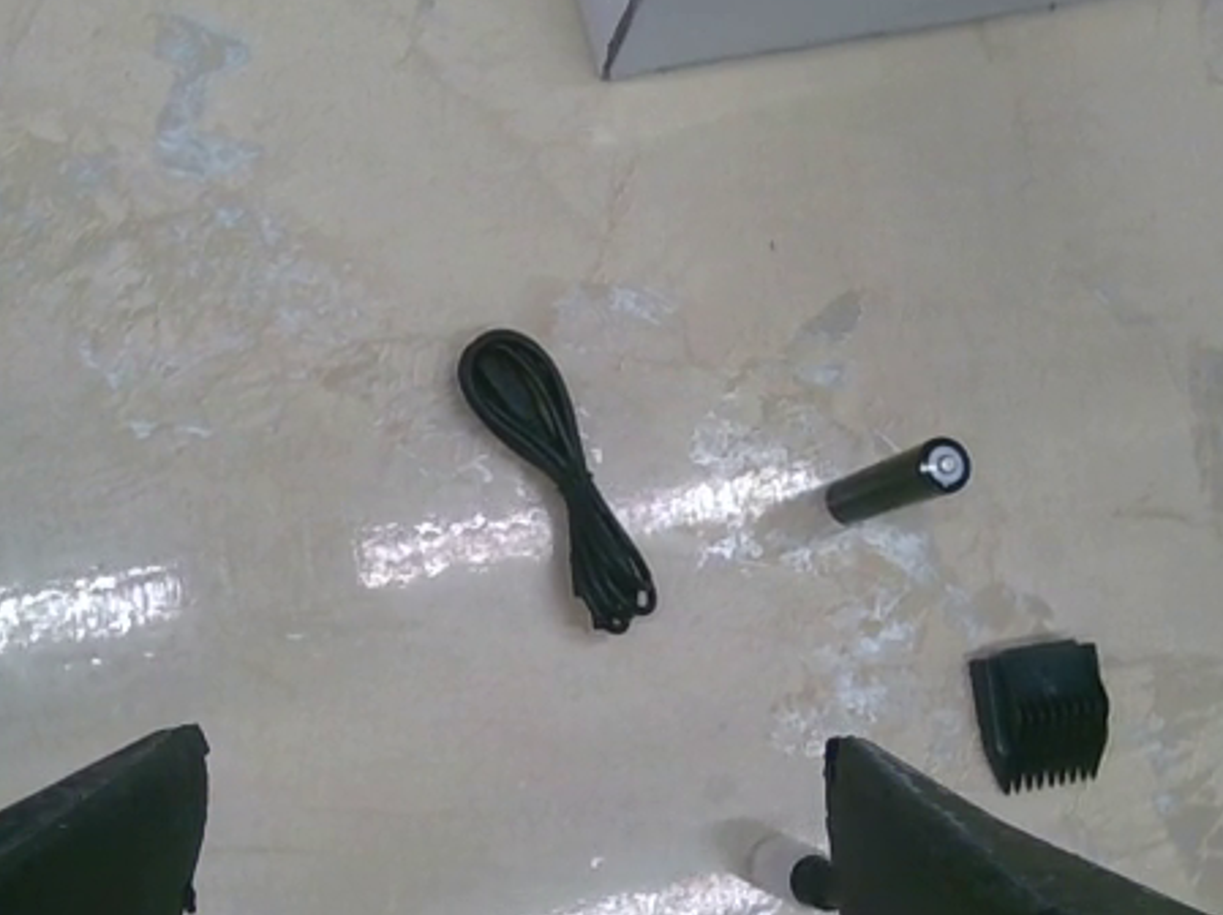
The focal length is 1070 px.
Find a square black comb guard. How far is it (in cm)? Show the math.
Pixel: (1039, 695)
Edge pixels: (1031, 646), (1056, 783)
Size in the image = sqrt((1056 - 1031)**2 + (783 - 646)**2) = 139 px
Real size ~ 5.3 cm
Depth = focal length * real size / size in the image = 1070 * 5.3 / 139 = 40.8 cm
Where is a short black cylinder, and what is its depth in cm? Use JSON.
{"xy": [924, 472], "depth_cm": 33.0}
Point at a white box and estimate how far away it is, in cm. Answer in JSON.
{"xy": [652, 20], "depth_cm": 36.1}
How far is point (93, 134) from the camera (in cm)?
34.9
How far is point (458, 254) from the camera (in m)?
0.37
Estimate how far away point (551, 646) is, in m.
0.36
